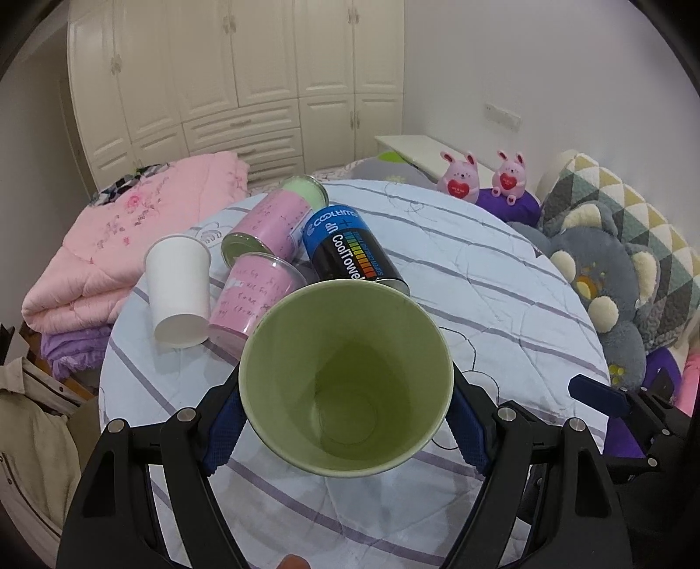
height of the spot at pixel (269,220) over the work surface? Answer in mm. around 59 mm
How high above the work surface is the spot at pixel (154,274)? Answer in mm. around 55 mm
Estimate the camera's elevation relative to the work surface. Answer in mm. around 184 mm
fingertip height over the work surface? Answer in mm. around 65 mm
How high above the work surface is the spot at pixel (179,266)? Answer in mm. around 55 mm
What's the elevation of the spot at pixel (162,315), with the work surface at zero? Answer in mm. around 46 mm
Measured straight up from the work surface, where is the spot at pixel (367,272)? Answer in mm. around 56 mm
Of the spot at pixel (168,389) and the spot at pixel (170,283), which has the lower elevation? the spot at pixel (168,389)
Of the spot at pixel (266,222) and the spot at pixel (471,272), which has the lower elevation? the spot at pixel (471,272)
